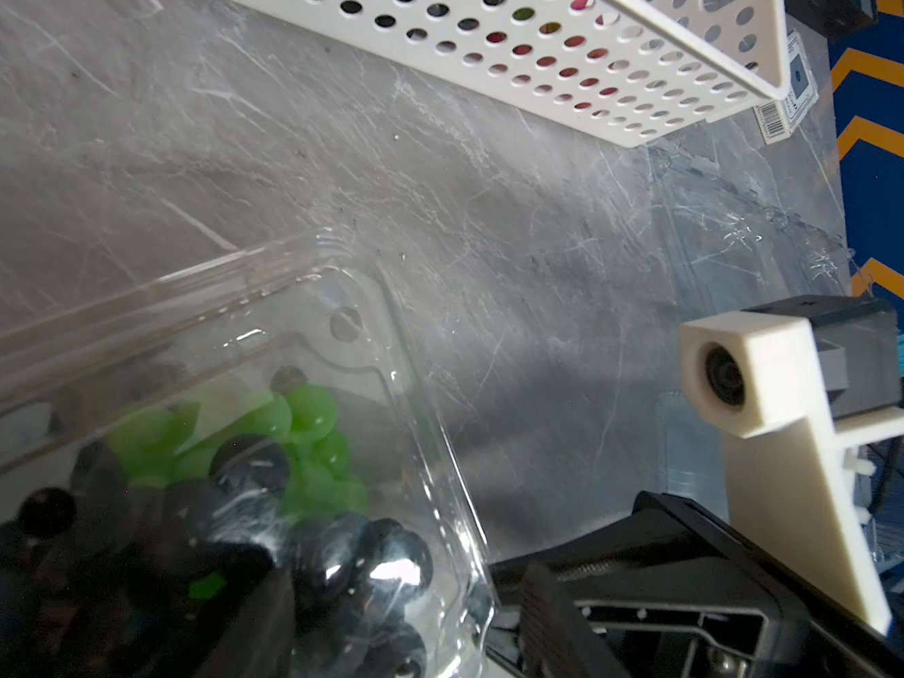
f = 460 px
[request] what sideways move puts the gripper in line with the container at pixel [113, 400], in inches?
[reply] That's 3.7 in to the left.
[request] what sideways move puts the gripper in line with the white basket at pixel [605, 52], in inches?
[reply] That's 3.4 in to the right.
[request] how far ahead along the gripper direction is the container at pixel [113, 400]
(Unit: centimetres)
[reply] Approx. 5.9 cm.
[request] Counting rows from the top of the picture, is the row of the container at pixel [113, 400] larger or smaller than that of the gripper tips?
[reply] The row number is smaller for the container at pixel [113, 400].
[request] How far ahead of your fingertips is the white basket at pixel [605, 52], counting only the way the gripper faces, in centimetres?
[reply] 16.9 cm more.
